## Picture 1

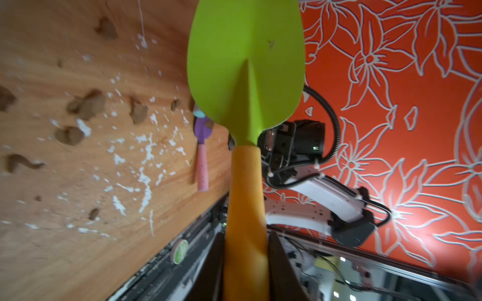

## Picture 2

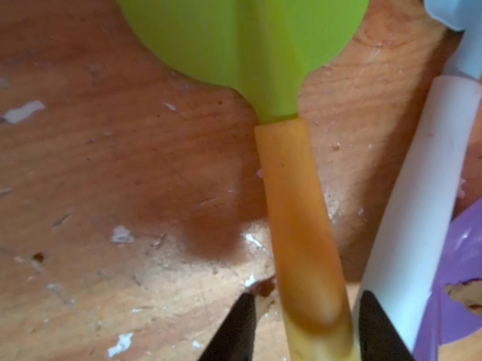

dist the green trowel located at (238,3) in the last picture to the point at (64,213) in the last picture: 79 millimetres
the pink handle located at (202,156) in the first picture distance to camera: 400 millimetres
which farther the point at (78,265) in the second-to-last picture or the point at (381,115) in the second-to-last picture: The point at (381,115) in the second-to-last picture
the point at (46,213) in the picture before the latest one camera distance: 172 millimetres
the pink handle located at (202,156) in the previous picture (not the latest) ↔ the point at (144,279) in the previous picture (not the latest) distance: 239 millimetres
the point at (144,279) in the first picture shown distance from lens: 304 millimetres
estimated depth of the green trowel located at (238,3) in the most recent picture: 76 millimetres
